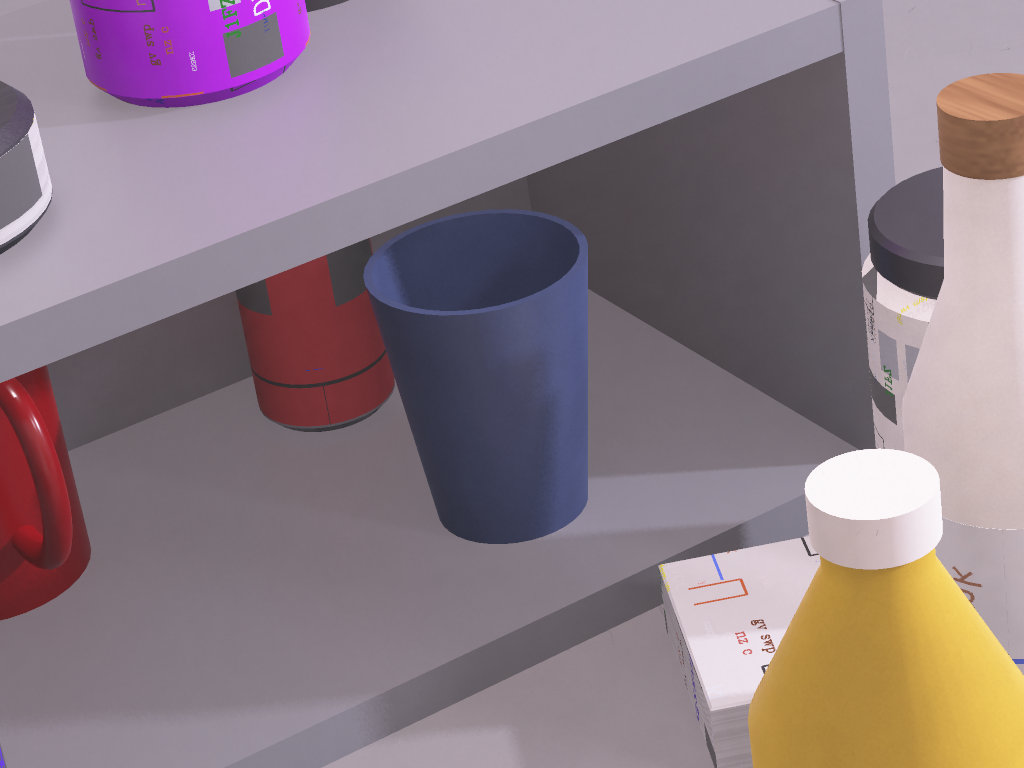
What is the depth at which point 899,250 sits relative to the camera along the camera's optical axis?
33.68 inches

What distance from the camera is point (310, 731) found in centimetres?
90.8

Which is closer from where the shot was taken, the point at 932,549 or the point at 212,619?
the point at 932,549

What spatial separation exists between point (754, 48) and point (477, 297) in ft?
0.505

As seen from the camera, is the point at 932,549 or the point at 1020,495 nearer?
the point at 932,549

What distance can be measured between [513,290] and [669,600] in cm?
13.7

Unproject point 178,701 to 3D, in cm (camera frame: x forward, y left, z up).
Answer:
(93.0, 10.9, -10.4)

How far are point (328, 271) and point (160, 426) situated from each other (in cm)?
10.5

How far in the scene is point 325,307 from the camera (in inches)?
41.09

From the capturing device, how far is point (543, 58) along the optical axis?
0.911 meters

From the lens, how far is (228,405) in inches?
43.31

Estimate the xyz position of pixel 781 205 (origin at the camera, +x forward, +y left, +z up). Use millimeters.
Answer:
(995, -95, 63)

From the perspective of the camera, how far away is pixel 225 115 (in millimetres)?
905

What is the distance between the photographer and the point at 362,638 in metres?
0.948

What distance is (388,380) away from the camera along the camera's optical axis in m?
1.078

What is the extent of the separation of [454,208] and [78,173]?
0.934 ft

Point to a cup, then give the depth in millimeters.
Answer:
(491,366), 942 millimeters

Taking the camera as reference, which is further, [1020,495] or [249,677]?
[249,677]
